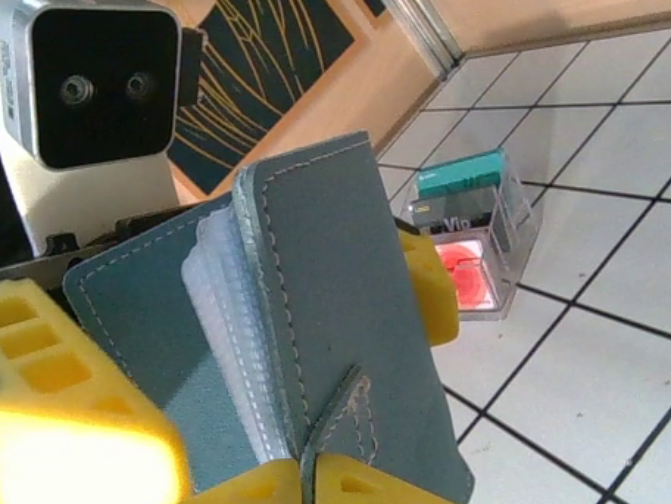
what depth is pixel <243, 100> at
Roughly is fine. Approximately 78 cm.
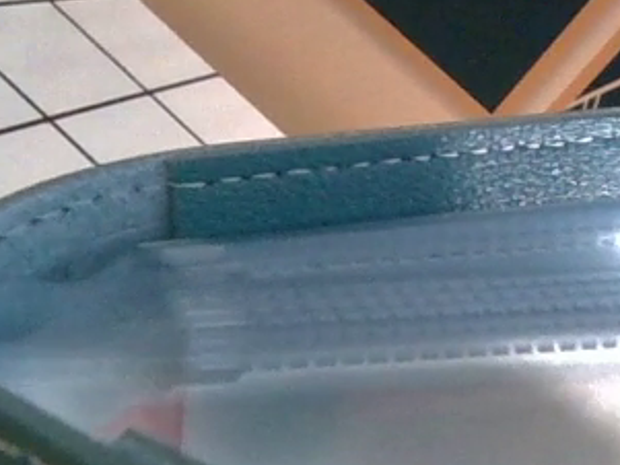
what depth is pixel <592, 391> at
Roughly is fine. Approximately 9 cm.
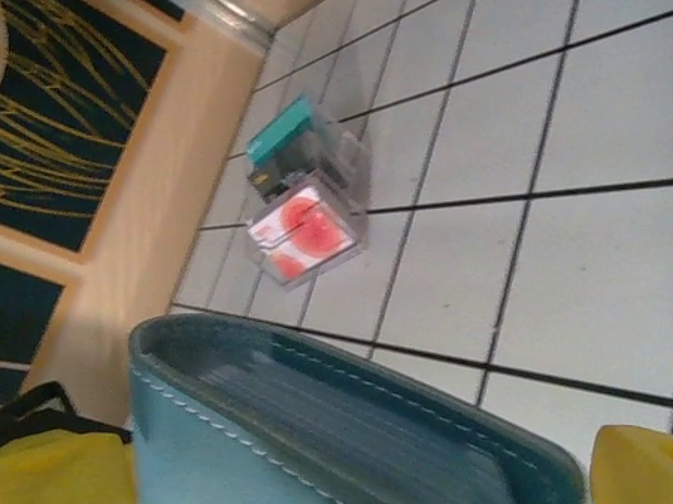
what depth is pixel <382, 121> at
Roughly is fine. Approximately 50 cm.
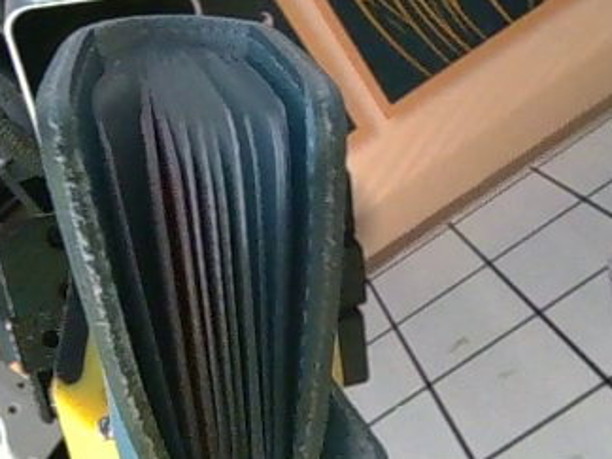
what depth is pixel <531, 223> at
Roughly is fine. Approximately 67 cm.
